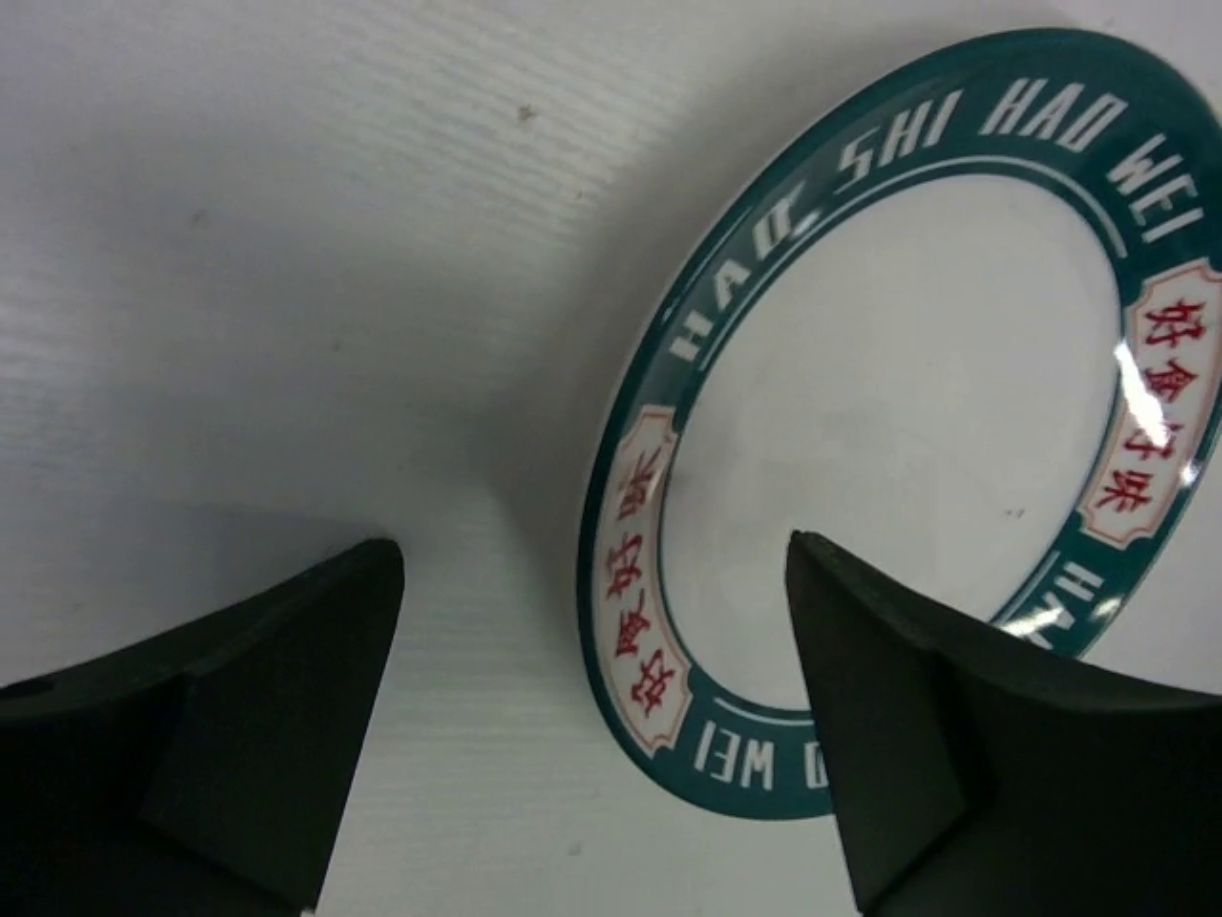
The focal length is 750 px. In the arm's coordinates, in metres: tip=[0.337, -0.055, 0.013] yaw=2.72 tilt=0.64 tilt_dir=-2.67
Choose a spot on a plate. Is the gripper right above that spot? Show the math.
Plate: at (936, 352)
Spot straight below the gripper: (586, 550)
Error right in the picture: about 0.097 m
Error up in the picture: about 0.028 m
Picture right, in the arm's axes = (cos(yaw), sin(yaw)) = (cos(2.72), sin(2.72)) = (-0.912, 0.409)
Picture up, in the arm's axes = (-sin(yaw), cos(yaw)) = (-0.409, -0.912)
Move = error right * picture right + error up * picture up = 0.097 * (-0.912, 0.409) + 0.028 * (-0.409, -0.912) = (-0.100, 0.014) m
New position = tip + move = (0.337, -0.055) + (-0.100, 0.014) = (0.237, -0.041) m
Distance to move = sqrt((-0.100)^2 + 0.014^2) = 0.101 m
Lined up (within 0.02 m)? 0.101 >= 0.02, so no
